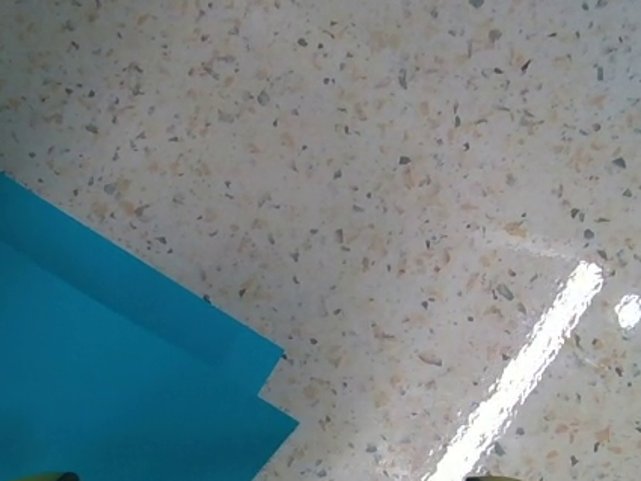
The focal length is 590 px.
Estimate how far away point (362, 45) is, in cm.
15.3
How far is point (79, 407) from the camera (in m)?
0.142
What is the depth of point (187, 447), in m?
0.145
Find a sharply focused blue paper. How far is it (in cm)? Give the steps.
Location: (62, 245)
Edge pixels: (3, 240), (32, 194)
Size in the image = sqrt((32 - 3)**2 + (240 - 194)**2) = 54 px
Physical size ~ 1.4 cm
Distance = focal length * physical size / size in the image = 590 * 1.4 / 54 = 15.3 cm
